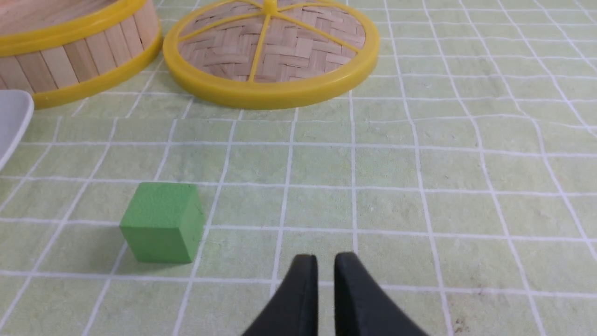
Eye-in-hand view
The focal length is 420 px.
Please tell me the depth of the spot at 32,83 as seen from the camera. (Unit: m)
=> It's roughly 0.365m from the lens.
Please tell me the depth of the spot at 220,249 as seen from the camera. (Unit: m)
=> It's roughly 0.266m from the lens.
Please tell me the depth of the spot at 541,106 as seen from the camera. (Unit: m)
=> It's roughly 0.372m from the lens.
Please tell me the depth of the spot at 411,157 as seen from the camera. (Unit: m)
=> It's roughly 0.322m from the lens.
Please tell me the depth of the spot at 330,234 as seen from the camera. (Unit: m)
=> It's roughly 0.272m from the lens.
